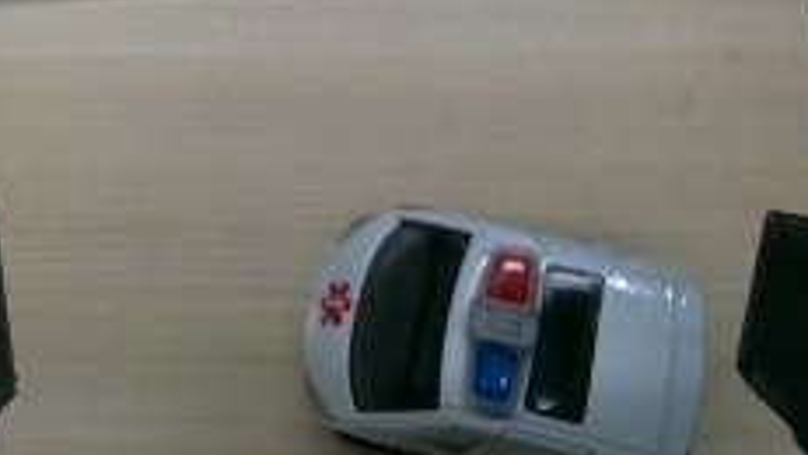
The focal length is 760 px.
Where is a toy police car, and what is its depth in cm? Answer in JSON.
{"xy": [505, 344], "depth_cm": 10.9}
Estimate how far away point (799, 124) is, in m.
0.15
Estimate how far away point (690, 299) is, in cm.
11.0
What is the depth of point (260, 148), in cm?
16.0
